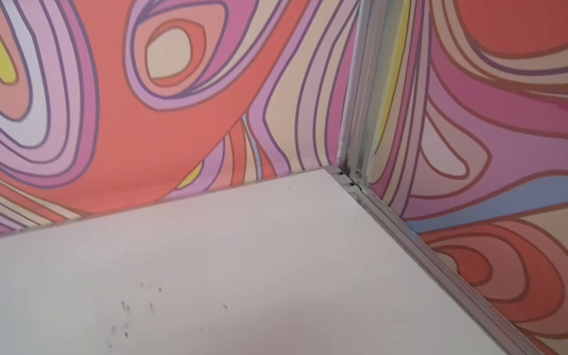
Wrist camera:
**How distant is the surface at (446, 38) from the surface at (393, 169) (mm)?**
168

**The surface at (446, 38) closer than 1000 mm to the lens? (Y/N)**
Y

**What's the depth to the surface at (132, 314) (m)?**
0.294

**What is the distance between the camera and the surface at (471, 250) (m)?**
0.419

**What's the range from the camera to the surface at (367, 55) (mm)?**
482

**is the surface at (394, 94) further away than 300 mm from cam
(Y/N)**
Y

